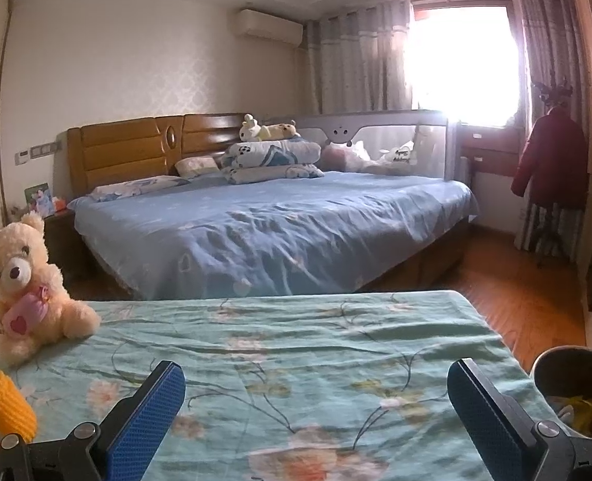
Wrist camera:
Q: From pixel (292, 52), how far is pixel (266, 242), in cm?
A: 322 cm
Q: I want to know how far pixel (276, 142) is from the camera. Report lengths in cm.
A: 196 cm
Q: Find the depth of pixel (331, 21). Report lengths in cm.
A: 275 cm
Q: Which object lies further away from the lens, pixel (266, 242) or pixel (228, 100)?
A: pixel (228, 100)
